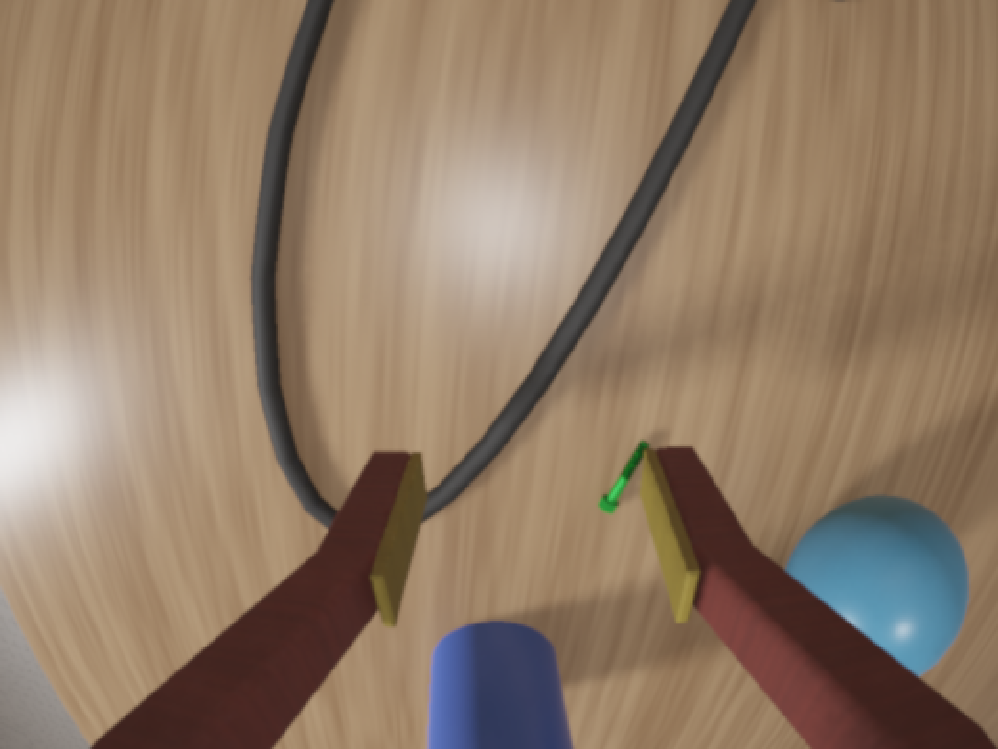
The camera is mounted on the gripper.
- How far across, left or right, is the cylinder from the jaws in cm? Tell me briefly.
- Around 0.8 centimetres to the left.
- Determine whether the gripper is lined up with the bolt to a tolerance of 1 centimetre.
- no
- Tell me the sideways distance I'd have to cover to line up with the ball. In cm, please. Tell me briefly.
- Estimate: 8.4 centimetres to the right.
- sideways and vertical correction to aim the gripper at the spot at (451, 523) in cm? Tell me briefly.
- 2.1 centimetres to the left and 3.0 centimetres down should do it.
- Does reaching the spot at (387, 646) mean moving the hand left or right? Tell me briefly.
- Left, that's it.
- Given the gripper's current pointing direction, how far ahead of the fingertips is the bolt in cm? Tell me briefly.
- Still 2.3 centimetres.
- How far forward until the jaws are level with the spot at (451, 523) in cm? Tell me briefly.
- 2.2 centimetres ahead.
